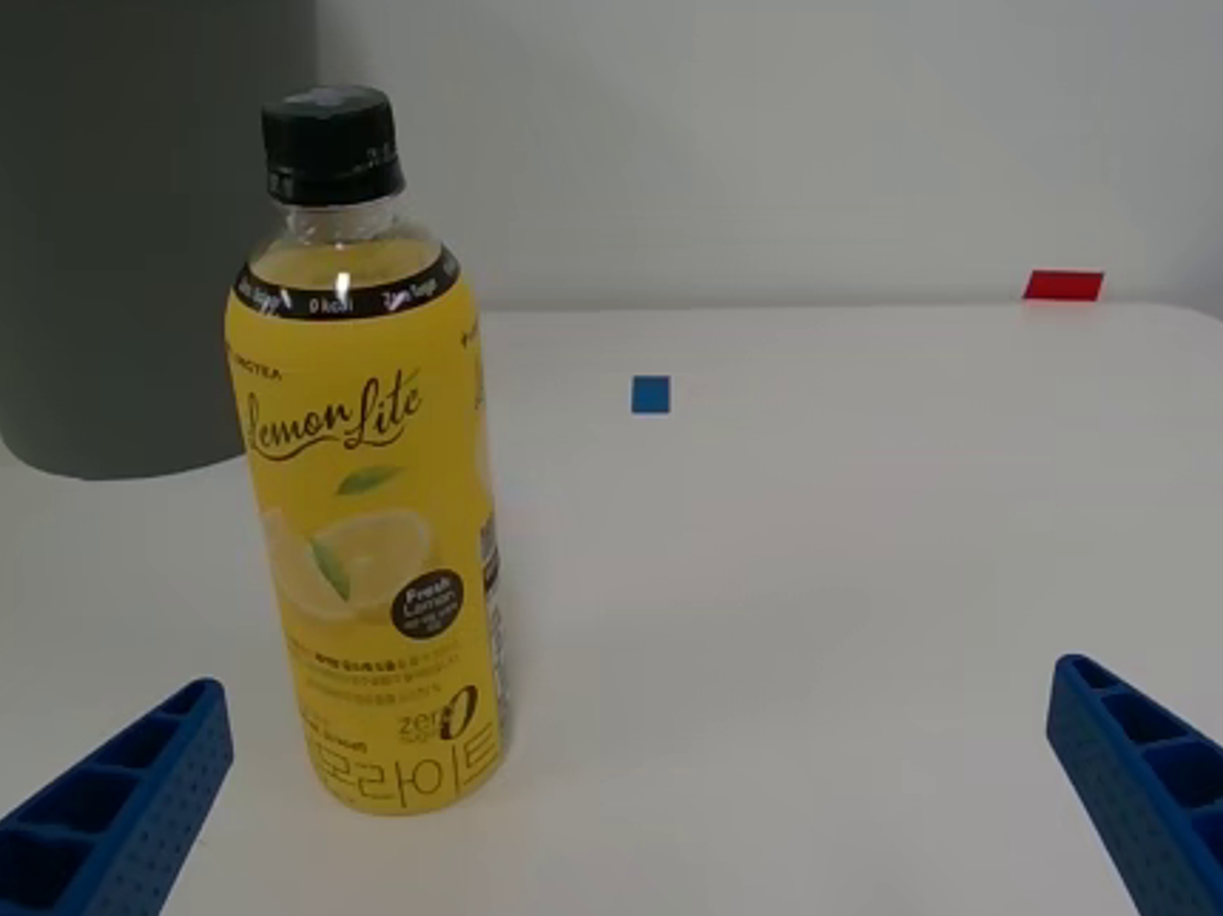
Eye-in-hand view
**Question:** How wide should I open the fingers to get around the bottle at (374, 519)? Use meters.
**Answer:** 0.060 meters

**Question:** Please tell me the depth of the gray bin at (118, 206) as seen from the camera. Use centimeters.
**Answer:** 42.8 centimeters

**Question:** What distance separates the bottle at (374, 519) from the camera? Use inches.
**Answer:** 10.9 inches

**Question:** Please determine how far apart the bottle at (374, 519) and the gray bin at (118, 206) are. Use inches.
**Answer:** 8.9 inches

